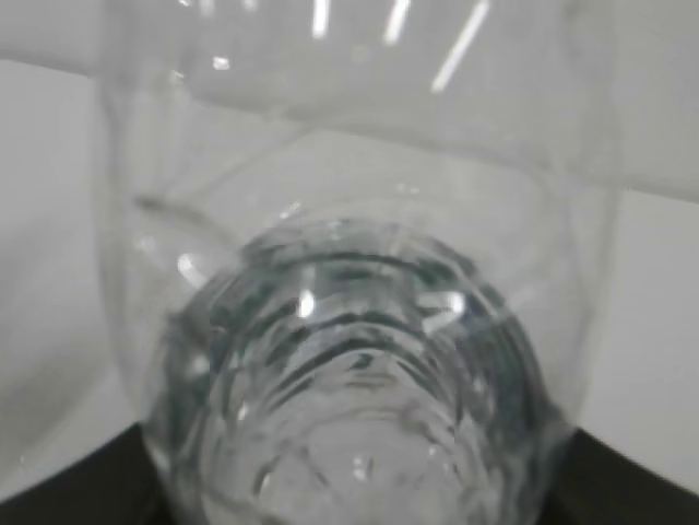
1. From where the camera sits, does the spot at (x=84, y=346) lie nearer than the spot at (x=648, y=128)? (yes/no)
yes
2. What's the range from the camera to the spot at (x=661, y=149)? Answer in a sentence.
I'd say 43.0 cm.
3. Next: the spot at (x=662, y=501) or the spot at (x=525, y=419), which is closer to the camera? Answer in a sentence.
Pretty sure it's the spot at (x=662, y=501).
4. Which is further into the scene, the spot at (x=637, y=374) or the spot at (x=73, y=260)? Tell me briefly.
The spot at (x=73, y=260).
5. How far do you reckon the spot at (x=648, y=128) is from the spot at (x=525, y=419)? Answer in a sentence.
That's roughly 41.0 cm.
